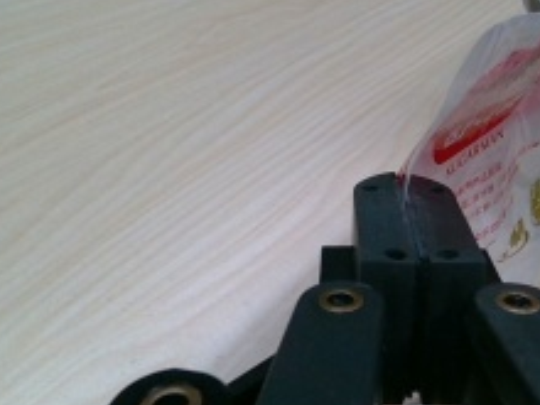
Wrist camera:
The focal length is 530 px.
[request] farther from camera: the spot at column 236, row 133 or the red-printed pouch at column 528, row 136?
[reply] the spot at column 236, row 133
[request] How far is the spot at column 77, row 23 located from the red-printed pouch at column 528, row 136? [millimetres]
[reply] 383 millimetres
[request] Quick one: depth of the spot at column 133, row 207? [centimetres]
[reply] 31.4 centimetres
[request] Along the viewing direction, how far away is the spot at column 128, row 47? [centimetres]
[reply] 41.3 centimetres
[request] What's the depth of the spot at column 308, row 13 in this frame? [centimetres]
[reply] 45.3 centimetres
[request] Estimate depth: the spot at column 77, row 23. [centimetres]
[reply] 43.0 centimetres
